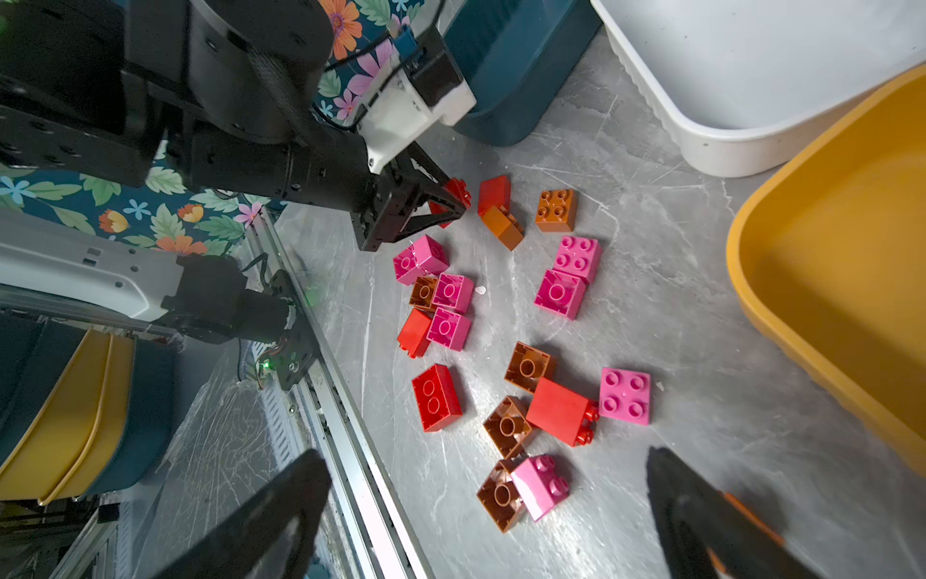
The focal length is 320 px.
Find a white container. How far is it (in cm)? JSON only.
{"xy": [750, 73], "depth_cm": 26.4}
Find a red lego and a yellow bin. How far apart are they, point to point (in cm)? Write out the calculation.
Red lego: at (561, 413), depth ≈ 23.0 cm
Yellow bin: at (827, 234), depth ≈ 20.7 cm
Gap in the image plane ≈ 20.0 cm
Depth gap = 23.0 − 20.7 = 2.3 cm
Straight-line distance = √(gap in the image plane² + depth gap²) = √(20.0² + 2.3²) = 20.1 cm
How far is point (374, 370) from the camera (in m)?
0.377
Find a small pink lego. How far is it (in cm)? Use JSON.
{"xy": [625, 387], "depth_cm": 22.5}
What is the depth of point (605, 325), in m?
0.264
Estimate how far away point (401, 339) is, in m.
0.349
